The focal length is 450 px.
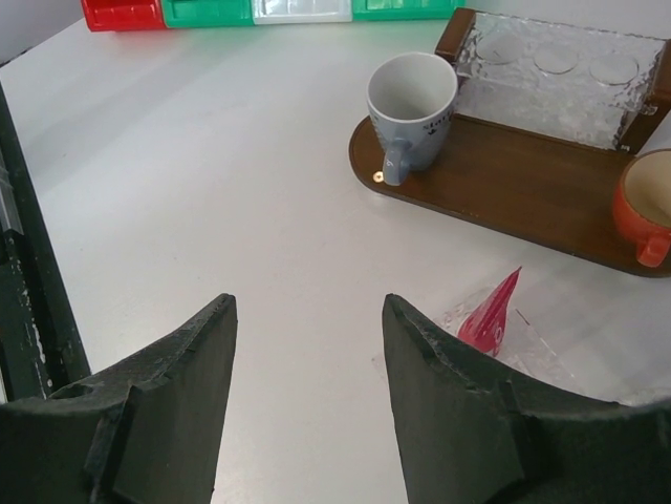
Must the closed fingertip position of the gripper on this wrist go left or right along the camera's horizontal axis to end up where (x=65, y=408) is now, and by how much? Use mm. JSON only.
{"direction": "left", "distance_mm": 26}

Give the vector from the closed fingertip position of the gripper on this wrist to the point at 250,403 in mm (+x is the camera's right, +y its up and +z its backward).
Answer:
(-66, -114, -237)

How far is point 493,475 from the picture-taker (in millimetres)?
62

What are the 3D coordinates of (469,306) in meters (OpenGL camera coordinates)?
(0.112, -0.046, -0.387)

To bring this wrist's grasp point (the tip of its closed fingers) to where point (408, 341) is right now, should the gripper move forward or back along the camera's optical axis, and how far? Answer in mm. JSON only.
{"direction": "back", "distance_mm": 38}

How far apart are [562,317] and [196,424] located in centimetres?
34.8

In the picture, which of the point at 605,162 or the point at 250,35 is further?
the point at 250,35

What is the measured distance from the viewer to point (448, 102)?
1.100 ft

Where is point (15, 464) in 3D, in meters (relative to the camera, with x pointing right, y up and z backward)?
(-0.031, -0.020, -0.041)

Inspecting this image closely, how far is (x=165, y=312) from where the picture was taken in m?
0.435

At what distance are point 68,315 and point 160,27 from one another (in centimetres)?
38.6

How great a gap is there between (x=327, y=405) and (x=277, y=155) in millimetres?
261

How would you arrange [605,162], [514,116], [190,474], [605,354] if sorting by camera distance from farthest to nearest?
[514,116]
[605,162]
[605,354]
[190,474]

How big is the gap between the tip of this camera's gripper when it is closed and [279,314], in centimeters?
27.1

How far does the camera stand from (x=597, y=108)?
39.2 centimetres

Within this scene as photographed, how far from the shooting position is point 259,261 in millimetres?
438

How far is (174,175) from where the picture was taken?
0.500 metres

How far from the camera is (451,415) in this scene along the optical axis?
0.261 ft

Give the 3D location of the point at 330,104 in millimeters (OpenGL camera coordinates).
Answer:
(-6, 162, -499)

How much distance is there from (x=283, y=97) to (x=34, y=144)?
1.104 feet

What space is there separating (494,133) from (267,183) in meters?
0.226

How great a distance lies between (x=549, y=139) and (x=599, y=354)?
0.188 meters

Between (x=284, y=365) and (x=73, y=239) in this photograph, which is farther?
(x=73, y=239)

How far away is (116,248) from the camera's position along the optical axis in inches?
18.73

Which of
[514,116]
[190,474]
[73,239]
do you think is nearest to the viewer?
[190,474]

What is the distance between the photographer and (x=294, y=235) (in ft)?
1.453

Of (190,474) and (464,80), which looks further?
(464,80)
